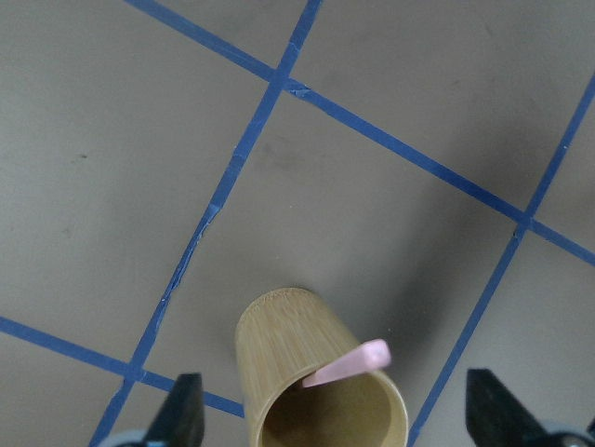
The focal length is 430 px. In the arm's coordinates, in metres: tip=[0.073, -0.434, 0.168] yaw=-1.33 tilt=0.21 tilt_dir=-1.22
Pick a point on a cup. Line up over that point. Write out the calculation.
Cup: pixel (288, 332)
Spot straight below the gripper: (325, 370)
Error right in the picture: about 0.000 m
Error up in the picture: about -0.013 m (as if seen from straight overhead; perspective puts the point's pixel above the landing spot)
Picture right, in the arm's axes = (cos(yaw), sin(yaw)) = (cos(-1.33), sin(-1.33)) = (0.238, -0.971)
Picture up, in the arm's axes = (-sin(yaw), cos(yaw)) = (0.971, 0.238)
Move = error right * picture right + error up * picture up = 0.000 * (0.238, -0.971) + (-0.013) * (0.971, 0.238) = (-0.013, -0.003) m
Goal = tip + move = (0.073, -0.434) + (-0.013, -0.003) = (0.060, -0.437) m
Distance to move = sqrt((-0.013)^2 + (-0.003)^2) = 0.013 m
Lined up already (within 0.02 m)? 0.013 < 0.02, so yes
